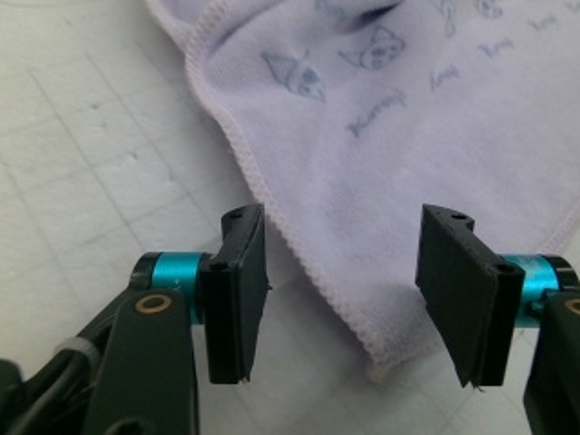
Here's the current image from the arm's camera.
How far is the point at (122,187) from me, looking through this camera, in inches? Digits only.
4.8
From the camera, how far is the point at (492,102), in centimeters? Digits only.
17.4
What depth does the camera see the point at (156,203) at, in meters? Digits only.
0.120
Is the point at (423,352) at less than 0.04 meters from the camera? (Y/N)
N
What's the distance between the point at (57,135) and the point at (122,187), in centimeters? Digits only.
2.9
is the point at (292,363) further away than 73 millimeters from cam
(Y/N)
Y
